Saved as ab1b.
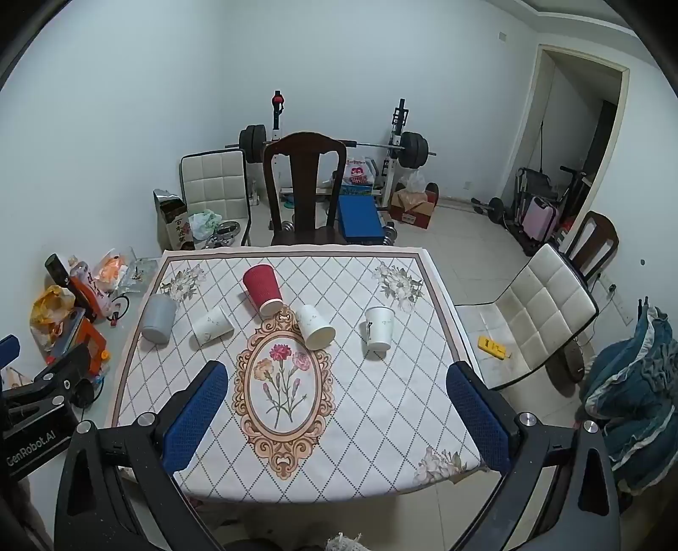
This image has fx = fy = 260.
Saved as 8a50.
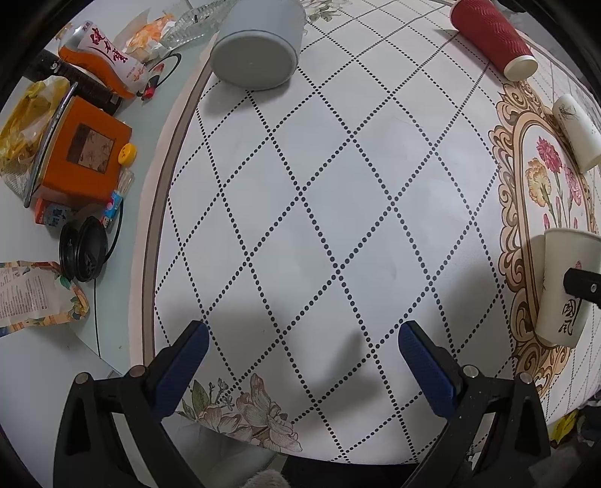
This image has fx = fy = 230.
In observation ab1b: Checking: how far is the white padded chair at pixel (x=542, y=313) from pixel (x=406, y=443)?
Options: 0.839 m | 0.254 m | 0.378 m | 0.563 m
0.839 m
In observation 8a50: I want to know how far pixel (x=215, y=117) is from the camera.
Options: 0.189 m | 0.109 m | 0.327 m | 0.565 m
0.189 m
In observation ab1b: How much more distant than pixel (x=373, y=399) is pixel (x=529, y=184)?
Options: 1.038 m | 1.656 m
1.656 m
